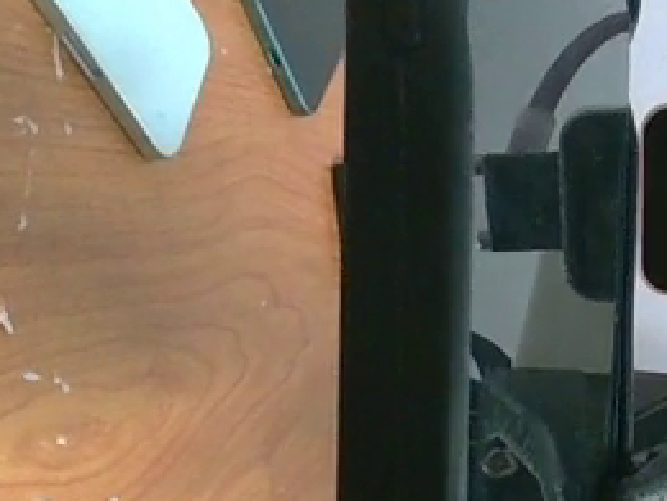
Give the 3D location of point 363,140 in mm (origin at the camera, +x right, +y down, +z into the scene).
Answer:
(3, -9, 84)

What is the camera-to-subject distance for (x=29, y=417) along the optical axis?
273 millimetres

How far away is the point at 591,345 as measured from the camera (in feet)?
0.44

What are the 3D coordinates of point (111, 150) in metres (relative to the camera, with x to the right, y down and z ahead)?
(-0.071, -0.032, 0.333)

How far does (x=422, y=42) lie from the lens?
0.08 meters

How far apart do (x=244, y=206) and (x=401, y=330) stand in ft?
1.10

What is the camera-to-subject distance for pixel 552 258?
12.8cm

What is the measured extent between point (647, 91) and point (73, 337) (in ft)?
1.69

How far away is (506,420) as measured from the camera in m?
0.12

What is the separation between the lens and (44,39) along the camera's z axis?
31.0cm

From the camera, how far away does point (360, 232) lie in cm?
8.4

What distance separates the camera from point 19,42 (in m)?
0.30

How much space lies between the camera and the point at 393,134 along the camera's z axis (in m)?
0.08

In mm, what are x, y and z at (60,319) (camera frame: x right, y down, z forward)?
(-79, 20, 293)
